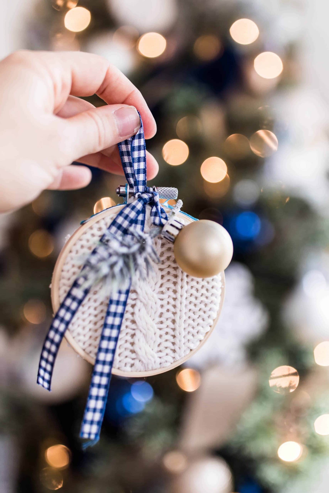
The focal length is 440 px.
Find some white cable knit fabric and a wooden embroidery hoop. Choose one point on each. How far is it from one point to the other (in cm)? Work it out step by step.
White cable knit fabric: at (148, 308), depth ≈ 21.4 cm
Wooden embroidery hoop: at (58, 303), depth ≈ 21.4 cm
Difference across the image ≈ 4.4 cm
Depth difference = 21.4 - 21.4 = 0.0 cm
Total distance = sqrt(difference across the image^2 + depth difference^2) = sqrt(4.4^2 + 0.0^2) = 4.4 cm
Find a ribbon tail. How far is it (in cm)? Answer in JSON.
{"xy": [103, 370], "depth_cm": 21.0}
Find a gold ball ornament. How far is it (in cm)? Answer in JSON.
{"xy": [203, 249], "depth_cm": 19.7}
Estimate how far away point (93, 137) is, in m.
0.212
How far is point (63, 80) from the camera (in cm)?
21.7
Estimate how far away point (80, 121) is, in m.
0.209
